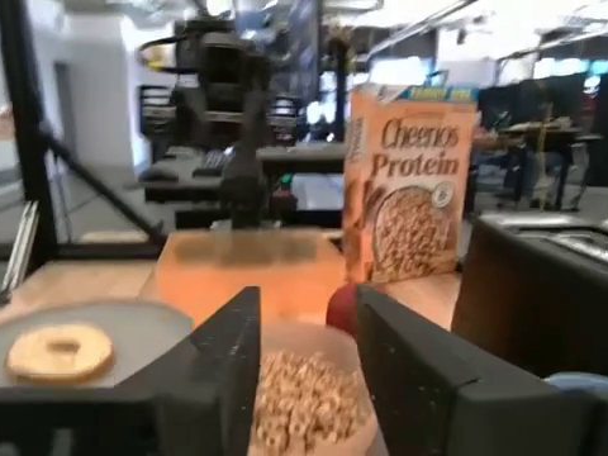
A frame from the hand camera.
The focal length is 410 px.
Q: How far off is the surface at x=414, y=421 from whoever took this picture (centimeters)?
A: 7.3 cm.
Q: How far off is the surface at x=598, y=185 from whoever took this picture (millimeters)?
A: 4130 mm.
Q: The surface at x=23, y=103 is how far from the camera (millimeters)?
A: 611 mm.
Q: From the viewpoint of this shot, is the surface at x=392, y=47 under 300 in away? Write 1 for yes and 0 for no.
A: 1
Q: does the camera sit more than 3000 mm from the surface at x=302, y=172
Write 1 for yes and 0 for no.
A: 0
